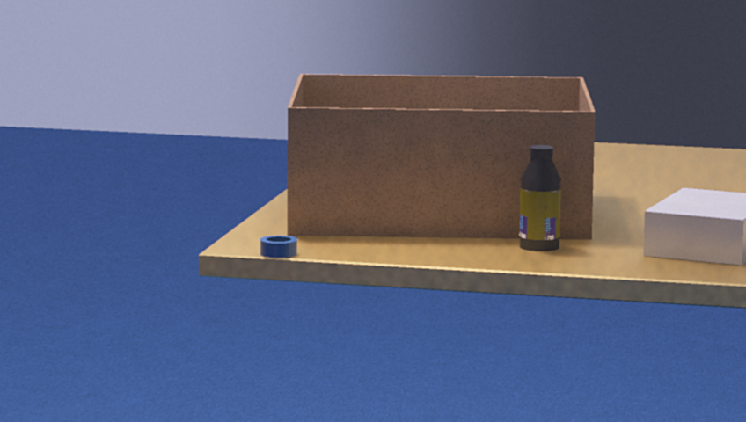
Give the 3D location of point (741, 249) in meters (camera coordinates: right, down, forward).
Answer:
(0.462, 0.048, 3.265)

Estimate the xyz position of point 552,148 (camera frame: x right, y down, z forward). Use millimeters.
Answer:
(229, -81, 3333)

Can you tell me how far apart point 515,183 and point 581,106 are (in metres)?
0.254

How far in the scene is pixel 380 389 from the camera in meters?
5.317

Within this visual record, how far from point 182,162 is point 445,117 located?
4.468 meters

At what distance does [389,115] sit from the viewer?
3.388 meters

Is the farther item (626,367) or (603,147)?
(626,367)

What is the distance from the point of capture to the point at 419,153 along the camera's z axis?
3.396 metres

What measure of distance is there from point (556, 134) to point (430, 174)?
0.172 m

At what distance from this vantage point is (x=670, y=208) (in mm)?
3320

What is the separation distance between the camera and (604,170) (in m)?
3.905

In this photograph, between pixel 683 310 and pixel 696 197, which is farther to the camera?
pixel 683 310

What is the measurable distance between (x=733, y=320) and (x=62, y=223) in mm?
1929

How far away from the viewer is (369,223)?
11.210 feet

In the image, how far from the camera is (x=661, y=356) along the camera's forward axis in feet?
18.359

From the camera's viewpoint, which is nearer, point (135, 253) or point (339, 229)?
point (339, 229)

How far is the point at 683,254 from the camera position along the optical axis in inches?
129.74
